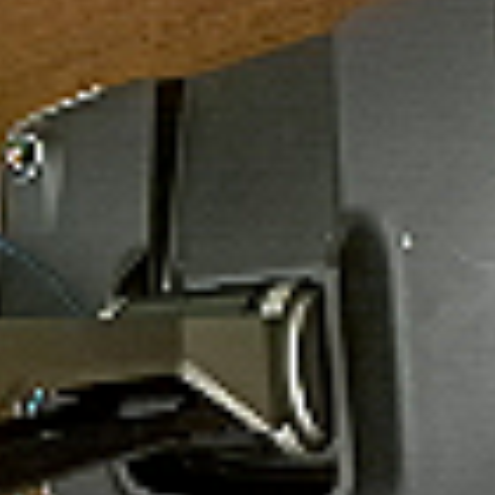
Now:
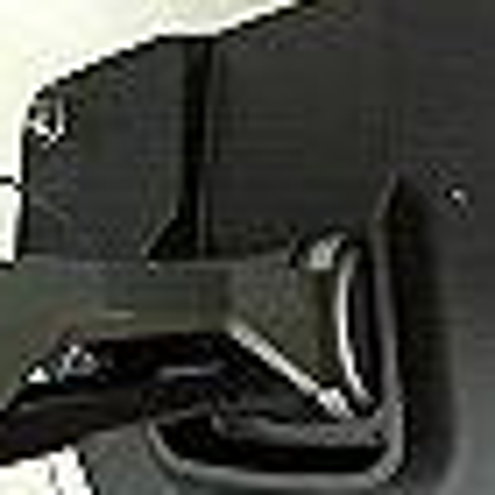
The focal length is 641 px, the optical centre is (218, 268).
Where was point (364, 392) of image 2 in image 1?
[314, 429]
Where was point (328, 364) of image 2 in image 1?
[279, 404]
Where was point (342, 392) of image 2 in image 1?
[293, 429]
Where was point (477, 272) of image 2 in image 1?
[422, 314]
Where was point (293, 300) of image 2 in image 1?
[244, 344]
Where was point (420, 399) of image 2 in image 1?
[370, 435]
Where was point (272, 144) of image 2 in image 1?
[237, 186]
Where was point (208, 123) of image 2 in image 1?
[177, 163]
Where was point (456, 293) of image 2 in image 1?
[403, 334]
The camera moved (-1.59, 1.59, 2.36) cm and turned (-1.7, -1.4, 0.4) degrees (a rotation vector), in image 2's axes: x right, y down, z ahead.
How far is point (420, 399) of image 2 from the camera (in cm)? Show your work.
Match in image 1: (370, 435)
Lens distortion: small
Corrected for the turn = (370, 435) rotated by (1.7, 1.4, -0.4) degrees = (387, 415)
Shift in x = 387 − 420 = -33 px
Pixels from centre = 387 − 218 = 169 px
Depth = (focal length × move right − pixels from centre × move ahead) ÷ shift = (641 × (-1.59) − 169 × 2.36) ÷ (-33) = (-1019.19 − 398.84) ÷ (-33) = -1418.03 ÷ (-33) = 43.0 cm
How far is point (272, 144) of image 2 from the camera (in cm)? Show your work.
Match in image 1: (237, 186)
Lens distortion: small
Corrected for the turn = (237, 186) rotated by (1.7, 1.4, -0.4) degrees = (252, 166)
Shift in y = 166 − 144 = 22 px
Pixels from centre = 166 − 268 = -102 px
Depth = (focal length × move down − pixels from centre × move ahead) ÷ shift = (641 × 1.59 − (-102) × 2.36) ÷ 22 = (1019.19 − (-240.72)) ÷ 22 = 1259.91 ÷ 22 = 57.3 cm
